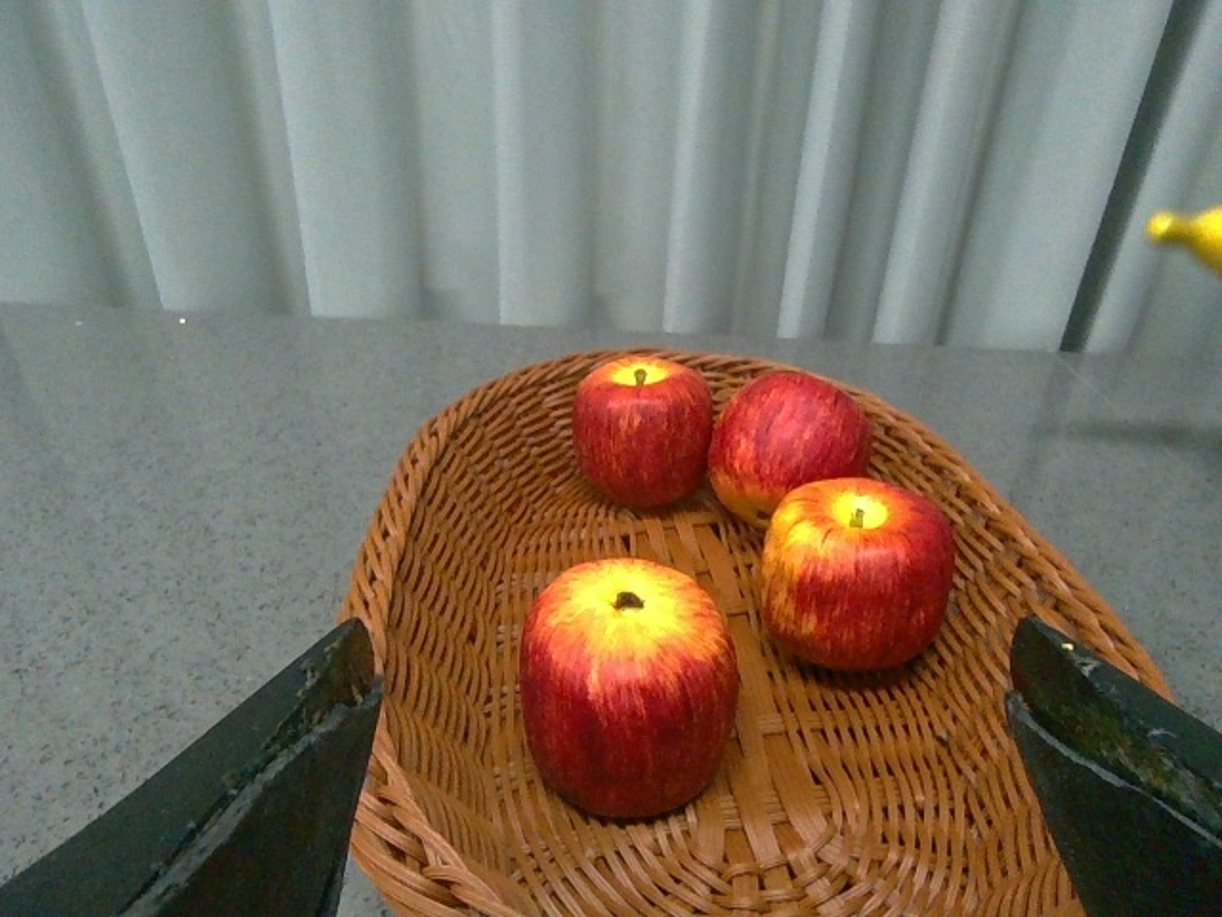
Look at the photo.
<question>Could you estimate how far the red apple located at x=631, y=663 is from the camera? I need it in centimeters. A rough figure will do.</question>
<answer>21 centimeters</answer>
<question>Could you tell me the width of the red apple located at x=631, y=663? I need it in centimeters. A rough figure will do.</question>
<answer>6 centimeters</answer>
